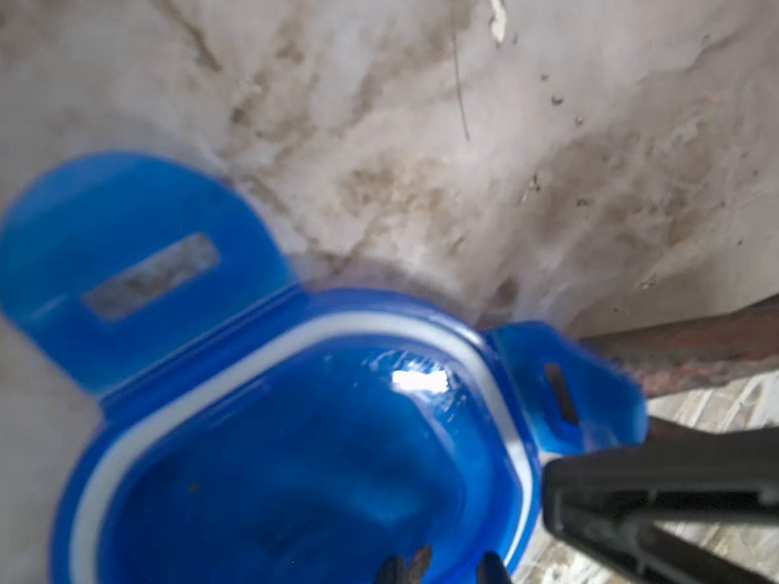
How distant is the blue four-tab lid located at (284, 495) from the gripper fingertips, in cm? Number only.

3.9

